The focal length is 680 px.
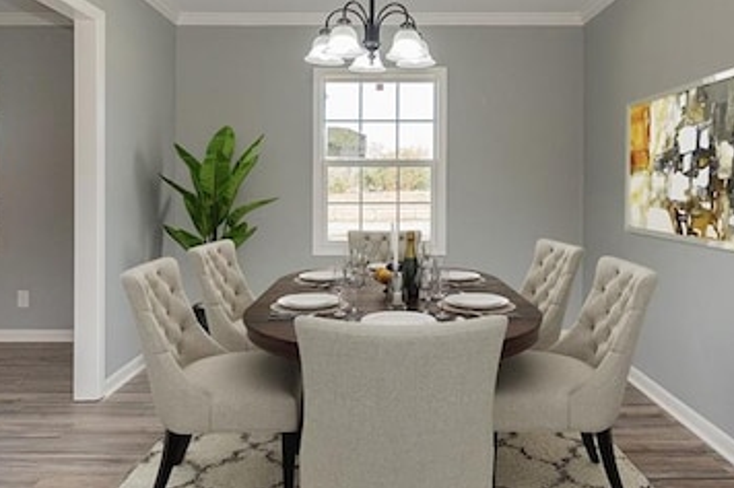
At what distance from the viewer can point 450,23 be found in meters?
5.17

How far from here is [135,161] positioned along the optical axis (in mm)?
4509

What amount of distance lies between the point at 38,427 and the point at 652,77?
152 inches

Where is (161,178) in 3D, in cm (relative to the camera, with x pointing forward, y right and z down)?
(488, -147, -48)

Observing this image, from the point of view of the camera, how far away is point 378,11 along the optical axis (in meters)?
4.96

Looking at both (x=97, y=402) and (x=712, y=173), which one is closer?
(x=712, y=173)

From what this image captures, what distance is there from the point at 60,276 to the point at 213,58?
6.92 feet

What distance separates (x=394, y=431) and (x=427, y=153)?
3.89 m

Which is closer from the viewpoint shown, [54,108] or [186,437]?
[186,437]

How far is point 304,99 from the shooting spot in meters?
5.31

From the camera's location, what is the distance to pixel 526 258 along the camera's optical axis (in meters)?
5.31

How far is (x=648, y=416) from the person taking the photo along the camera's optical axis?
368cm

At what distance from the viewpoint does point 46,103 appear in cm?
534

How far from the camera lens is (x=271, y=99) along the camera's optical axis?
17.4ft

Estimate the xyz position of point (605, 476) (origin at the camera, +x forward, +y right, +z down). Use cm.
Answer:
(290, 100, 97)

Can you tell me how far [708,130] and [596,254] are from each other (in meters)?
1.92

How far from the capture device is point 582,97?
5251mm

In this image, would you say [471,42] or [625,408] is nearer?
[625,408]

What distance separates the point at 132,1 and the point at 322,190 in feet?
6.37

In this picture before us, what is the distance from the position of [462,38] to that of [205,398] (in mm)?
3743

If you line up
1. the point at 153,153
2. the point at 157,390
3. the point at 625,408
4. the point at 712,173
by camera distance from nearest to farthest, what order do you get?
1. the point at 157,390
2. the point at 712,173
3. the point at 625,408
4. the point at 153,153

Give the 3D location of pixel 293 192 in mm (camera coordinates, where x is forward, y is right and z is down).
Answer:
(5371, -577, -417)

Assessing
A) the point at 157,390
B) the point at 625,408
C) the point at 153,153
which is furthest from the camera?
the point at 153,153
